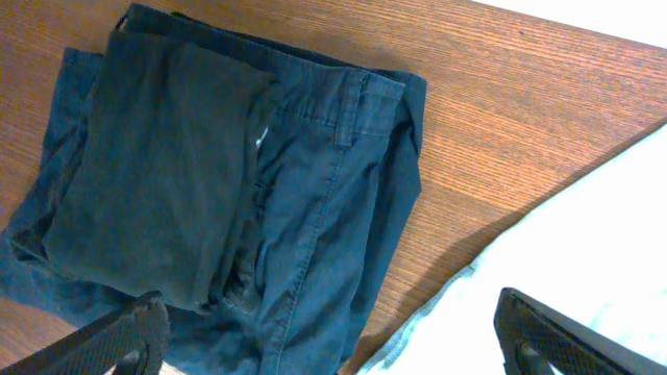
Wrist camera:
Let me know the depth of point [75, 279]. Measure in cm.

23

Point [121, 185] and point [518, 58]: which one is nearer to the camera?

point [121, 185]

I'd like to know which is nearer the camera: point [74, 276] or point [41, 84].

point [74, 276]

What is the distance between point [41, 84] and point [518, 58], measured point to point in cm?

41

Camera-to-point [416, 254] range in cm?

25

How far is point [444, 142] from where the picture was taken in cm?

26

